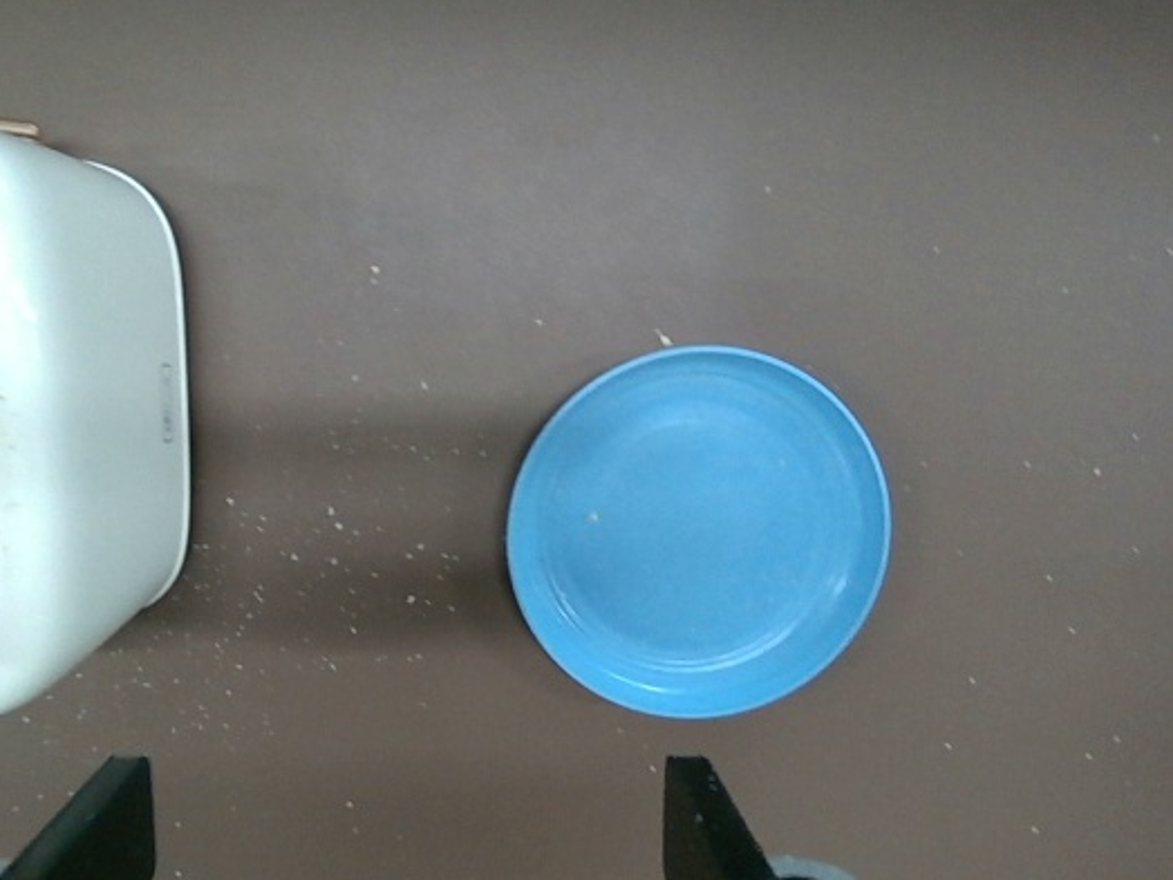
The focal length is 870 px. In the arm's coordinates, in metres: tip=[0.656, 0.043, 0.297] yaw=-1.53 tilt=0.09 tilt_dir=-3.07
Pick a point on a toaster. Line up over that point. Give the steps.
Toaster: at (81, 415)
Where the gripper would land: (445, 461)
Offset right in the picture ~ -0.131 m
Offset up in the picture ~ 0.047 m
Picture right, in the arm's axes = (cos(yaw), sin(yaw)) = (cos(-1.53), sin(-1.53)) = (0.041, -0.999)
Picture up, in the arm's axes = (-sin(yaw), cos(yaw)) = (0.999, 0.041)
Move = offset right * picture right + offset up * picture up = -0.131 * (0.041, -0.999) + 0.047 * (0.999, 0.041) = (0.042, 0.133) m
Target = tip + move = (0.656, 0.043) + (0.042, 0.133) = (0.698, 0.176) m
Length of the move = sqrt(0.042**2 + 0.133**2) = 0.139 m
Lined up before moving (within 0.02 m)? 0.139 >= 0.02, so no
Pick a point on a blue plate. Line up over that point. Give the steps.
Blue plate: at (699, 529)
Where the gripper would land: (445, 461)
Offset right in the picture ~ 0.136 m
Offset up in the picture ~ -0.039 m
Picture right, in the arm's axes = (cos(yaw), sin(yaw)) = (cos(-1.53), sin(-1.53)) = (0.041, -0.999)
Picture up, in the arm's axes = (-sin(yaw), cos(yaw)) = (0.999, 0.041)
Move = offset right * picture right + offset up * picture up = 0.136 * (0.041, -0.999) + (-0.039) * (0.999, 0.041) = (-0.033, -0.137) m
Target = tip + move = (0.656, 0.043) + (-0.033, -0.137) = (0.623, -0.094) m
Length of the move = sqrt((-0.033)**2 + (-0.137)**2) = 0.141 m
Lined up before moving (within 0.02 m)? 0.141 >= 0.02, so no
